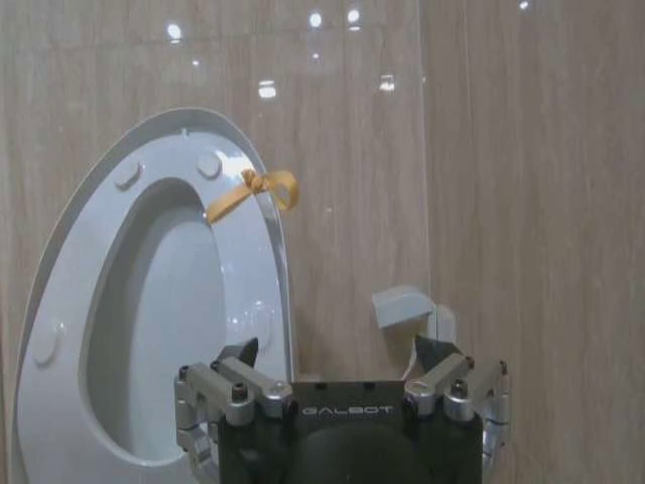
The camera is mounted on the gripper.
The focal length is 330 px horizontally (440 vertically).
measured depth of the point at 194,117:
21.8 inches
the point at 271,229 to the point at 97,139 dist:
24.2 inches
the point at 566,265 camera distance:
14.5 inches
the point at 97,139 depth from viewpoint:
31.5 inches
